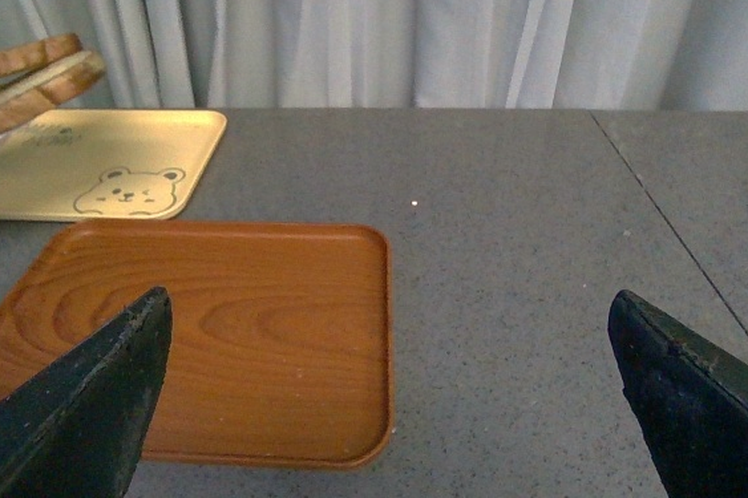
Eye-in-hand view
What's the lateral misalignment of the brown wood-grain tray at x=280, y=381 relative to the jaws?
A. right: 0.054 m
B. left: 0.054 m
B. left: 0.054 m

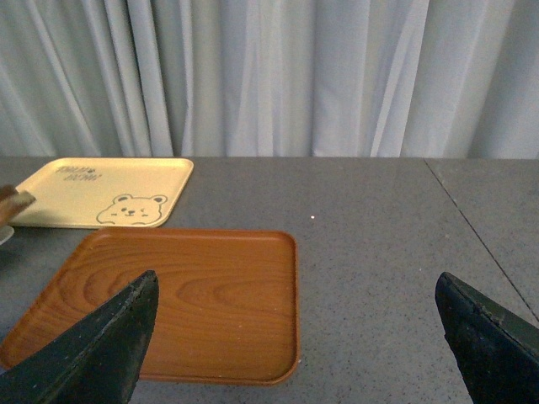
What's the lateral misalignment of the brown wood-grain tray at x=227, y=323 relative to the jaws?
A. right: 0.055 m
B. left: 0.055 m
B. left: 0.055 m

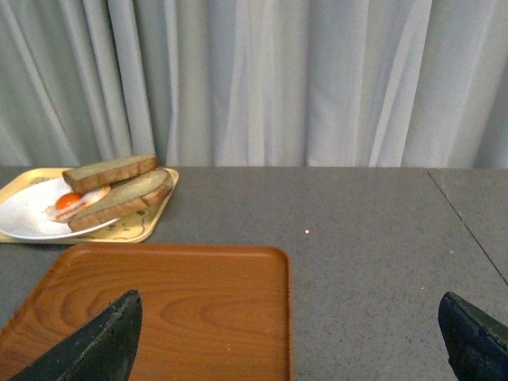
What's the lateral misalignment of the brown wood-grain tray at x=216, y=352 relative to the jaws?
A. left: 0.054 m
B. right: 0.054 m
A. left: 0.054 m

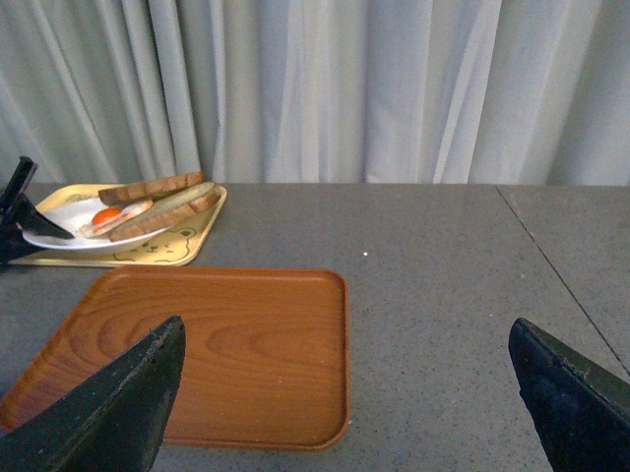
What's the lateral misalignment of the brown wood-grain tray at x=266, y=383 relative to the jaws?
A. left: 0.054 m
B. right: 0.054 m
A. left: 0.054 m

